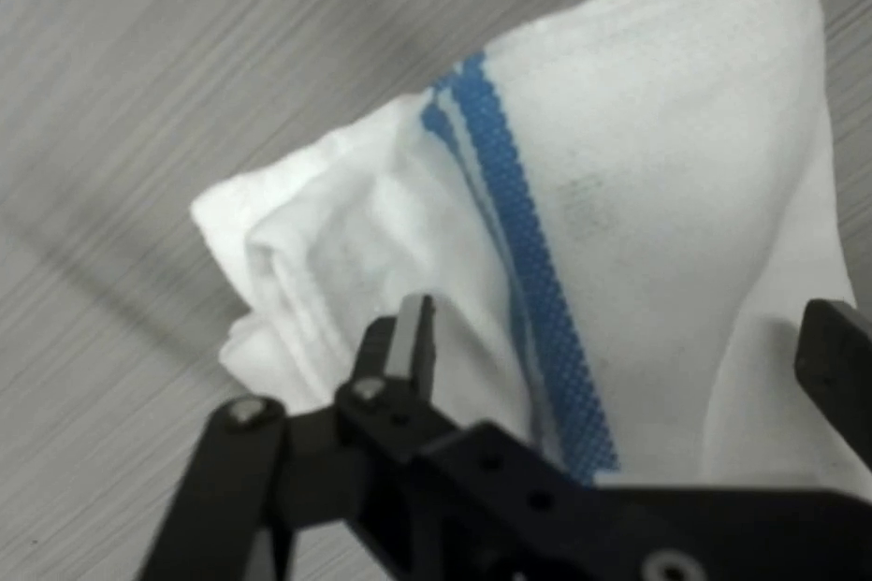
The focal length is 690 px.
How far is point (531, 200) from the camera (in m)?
0.140
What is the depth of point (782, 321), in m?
0.163
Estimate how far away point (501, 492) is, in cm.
8.6
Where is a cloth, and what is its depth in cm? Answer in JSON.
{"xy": [586, 191], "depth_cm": 13.8}
